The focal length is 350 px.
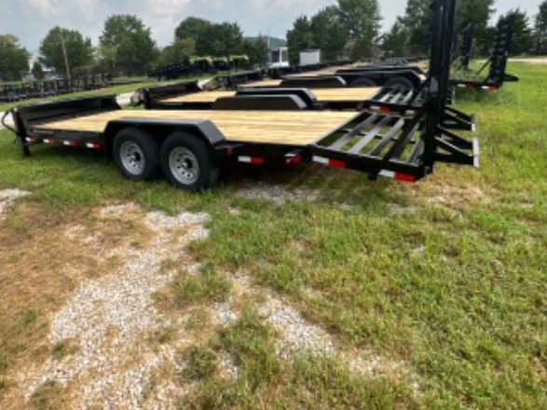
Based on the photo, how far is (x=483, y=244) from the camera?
3.13m

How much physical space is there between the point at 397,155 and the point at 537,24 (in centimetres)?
8646

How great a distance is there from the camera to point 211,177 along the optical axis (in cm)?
426

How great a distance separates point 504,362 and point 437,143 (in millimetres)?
2798

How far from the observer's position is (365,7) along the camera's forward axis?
200 feet

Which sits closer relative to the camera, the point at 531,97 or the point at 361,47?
the point at 531,97

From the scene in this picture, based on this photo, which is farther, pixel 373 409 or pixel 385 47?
pixel 385 47

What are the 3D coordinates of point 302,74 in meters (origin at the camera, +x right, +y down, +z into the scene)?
(1.19, -5.64, 14.70)

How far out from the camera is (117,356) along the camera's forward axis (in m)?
2.18

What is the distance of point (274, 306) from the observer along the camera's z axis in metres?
2.53

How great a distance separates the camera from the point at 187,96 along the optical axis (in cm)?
869

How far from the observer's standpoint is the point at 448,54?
140 inches

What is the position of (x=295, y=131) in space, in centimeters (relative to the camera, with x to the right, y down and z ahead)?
(27, -94, 442)

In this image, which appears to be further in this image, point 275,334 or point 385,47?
point 385,47

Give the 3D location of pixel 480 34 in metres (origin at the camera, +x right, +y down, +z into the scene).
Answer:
(19.91, -16.75, 34.43)

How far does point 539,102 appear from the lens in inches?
359

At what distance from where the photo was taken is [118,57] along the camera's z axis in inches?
1984

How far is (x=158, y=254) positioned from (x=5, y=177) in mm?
3878

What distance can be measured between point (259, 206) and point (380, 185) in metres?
1.52

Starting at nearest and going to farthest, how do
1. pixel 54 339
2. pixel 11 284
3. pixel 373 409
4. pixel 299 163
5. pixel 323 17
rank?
1. pixel 373 409
2. pixel 54 339
3. pixel 11 284
4. pixel 299 163
5. pixel 323 17

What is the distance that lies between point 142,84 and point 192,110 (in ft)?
75.9

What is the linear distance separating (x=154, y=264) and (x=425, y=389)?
212cm

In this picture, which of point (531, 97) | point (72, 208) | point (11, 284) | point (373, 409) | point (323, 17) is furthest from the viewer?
point (323, 17)
